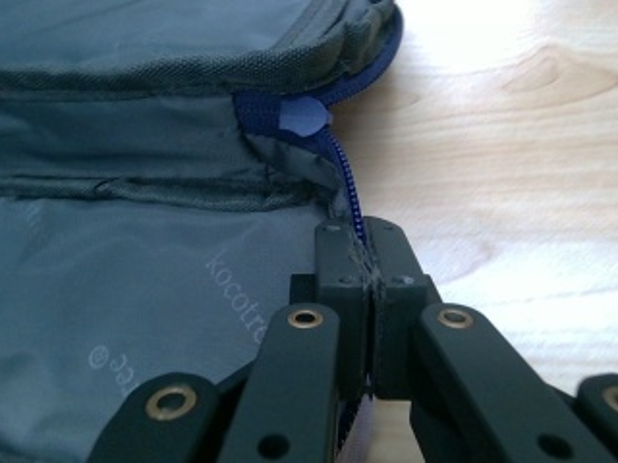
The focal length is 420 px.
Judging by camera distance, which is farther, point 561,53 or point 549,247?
point 561,53

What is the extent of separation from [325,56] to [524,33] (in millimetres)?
95

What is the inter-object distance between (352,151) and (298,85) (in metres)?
0.042

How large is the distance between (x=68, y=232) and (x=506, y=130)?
0.542 feet

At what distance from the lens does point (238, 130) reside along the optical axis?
5.22 inches

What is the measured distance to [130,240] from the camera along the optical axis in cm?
15.1

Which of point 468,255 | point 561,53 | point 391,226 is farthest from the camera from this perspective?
point 561,53

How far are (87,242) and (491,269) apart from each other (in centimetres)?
14.0

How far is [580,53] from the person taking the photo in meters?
0.146

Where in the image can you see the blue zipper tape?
[352, 193]

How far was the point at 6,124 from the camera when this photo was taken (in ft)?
0.536

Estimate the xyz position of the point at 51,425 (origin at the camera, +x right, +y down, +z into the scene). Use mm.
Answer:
(-69, 52, 114)

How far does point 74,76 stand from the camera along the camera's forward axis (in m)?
0.132

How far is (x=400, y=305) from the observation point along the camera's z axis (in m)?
0.079

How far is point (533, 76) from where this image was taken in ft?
0.481

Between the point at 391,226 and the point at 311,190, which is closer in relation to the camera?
the point at 391,226

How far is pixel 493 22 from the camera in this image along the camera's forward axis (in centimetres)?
15.9

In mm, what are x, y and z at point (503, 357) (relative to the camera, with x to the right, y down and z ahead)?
(29, 19, 62)
